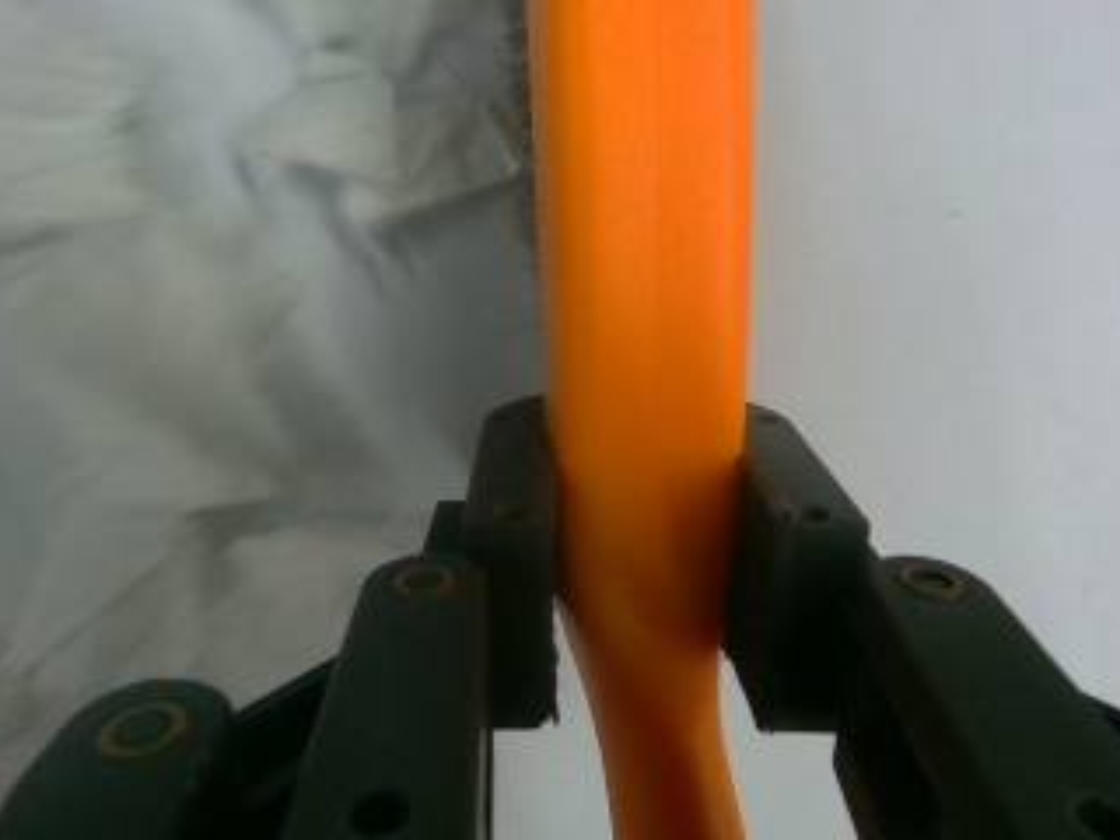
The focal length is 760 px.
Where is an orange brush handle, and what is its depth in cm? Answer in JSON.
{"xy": [642, 61], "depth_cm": 7.6}
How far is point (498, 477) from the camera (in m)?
0.085
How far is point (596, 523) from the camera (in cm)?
8.8
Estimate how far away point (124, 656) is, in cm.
13.1
